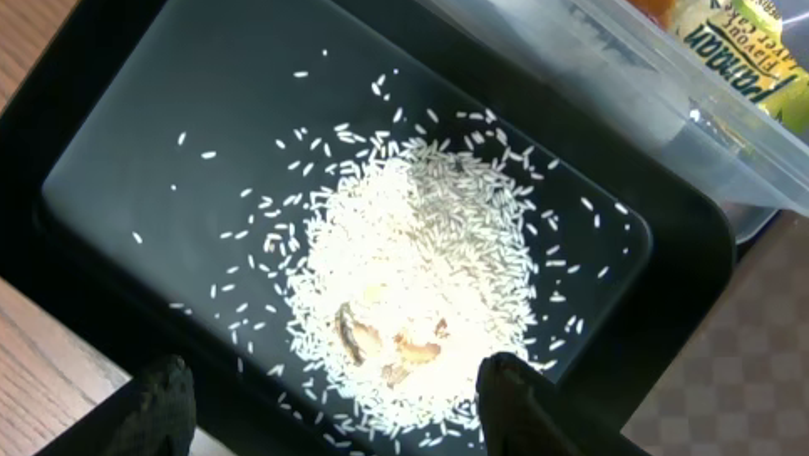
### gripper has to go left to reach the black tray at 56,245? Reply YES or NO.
YES

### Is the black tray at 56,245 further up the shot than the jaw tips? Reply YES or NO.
YES

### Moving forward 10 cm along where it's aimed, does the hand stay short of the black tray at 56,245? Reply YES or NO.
YES

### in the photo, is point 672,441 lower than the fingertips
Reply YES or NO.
YES

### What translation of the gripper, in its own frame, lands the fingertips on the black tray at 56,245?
left by 13.0 cm, then down by 6.4 cm, then forward by 14.9 cm

